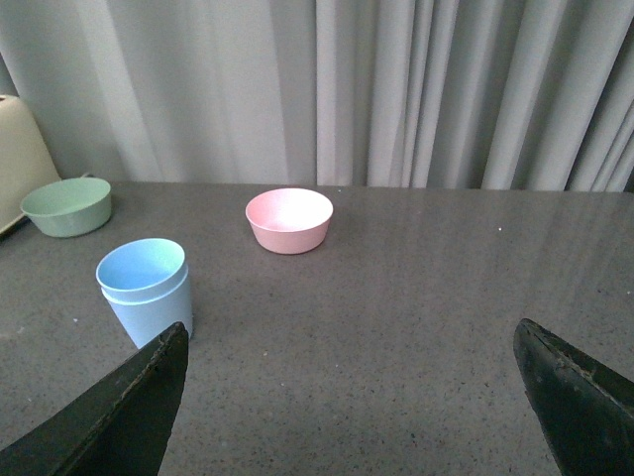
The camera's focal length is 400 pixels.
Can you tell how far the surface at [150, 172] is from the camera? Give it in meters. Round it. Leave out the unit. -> 0.72
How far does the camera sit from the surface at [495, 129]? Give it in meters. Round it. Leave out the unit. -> 0.67
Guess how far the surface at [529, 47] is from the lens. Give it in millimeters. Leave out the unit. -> 571
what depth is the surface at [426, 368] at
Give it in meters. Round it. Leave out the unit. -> 0.38
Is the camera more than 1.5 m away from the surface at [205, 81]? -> No
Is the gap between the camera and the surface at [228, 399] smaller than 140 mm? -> No
